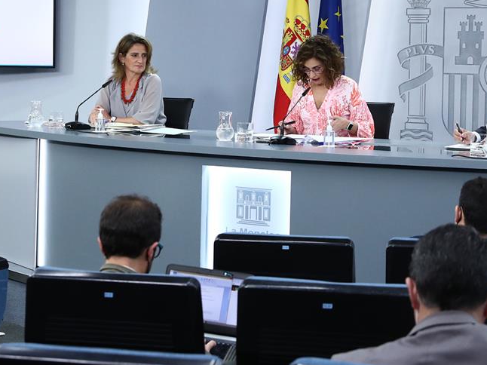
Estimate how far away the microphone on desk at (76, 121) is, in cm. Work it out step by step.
Opposite edges: (110, 76), (74, 130)
Real size ≈ 38.4 cm
Size in pixels = √((110 - 74)² + (130 - 76)²) = 65 px
Focal length ≈ 890 px
Depth = focal length · real size / size in pixels = 890 · 38.4 / 65 = 525.8 cm
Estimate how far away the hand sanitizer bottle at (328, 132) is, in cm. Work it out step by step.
Opposite edges: (330, 119), (327, 146)
Real size ≈ 13.8 cm
Size in pixels = √((330 - 327)² + (146 - 119)²) = 27 px
Depth = focal length · real size / size in pixels = 890 · 13.8 / 27 = 454.9 cm
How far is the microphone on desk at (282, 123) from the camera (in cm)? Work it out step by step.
Opposite edges: (306, 87), (280, 143)
Real size ≈ 32.3 cm
Size in pixels = √((306 - 280)² + (143 - 87)²) = 62 px
Depth = focal length · real size / size in pixels = 890 · 32.3 / 62 = 463.7 cm
